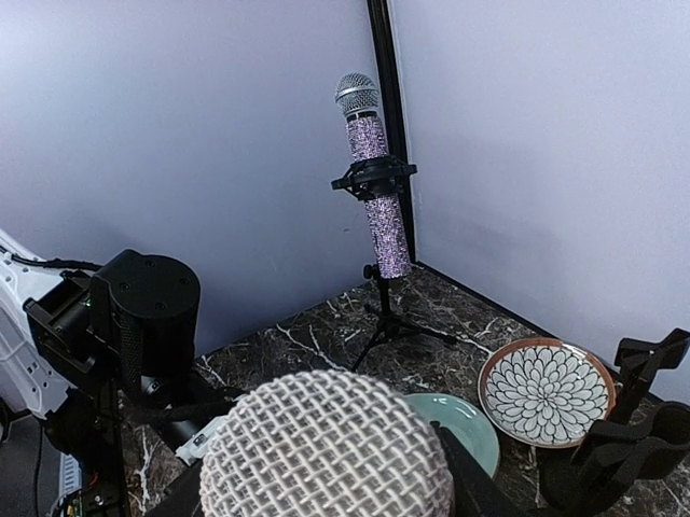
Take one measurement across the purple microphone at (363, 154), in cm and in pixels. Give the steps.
Real size ≈ 19.0 cm
Edges: (335, 96), (407, 245)
Size in the image = √((407 - 335)² + (245 - 96)²) = 165 px
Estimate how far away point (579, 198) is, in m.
0.457
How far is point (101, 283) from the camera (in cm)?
18.8
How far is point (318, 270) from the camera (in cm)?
80.8
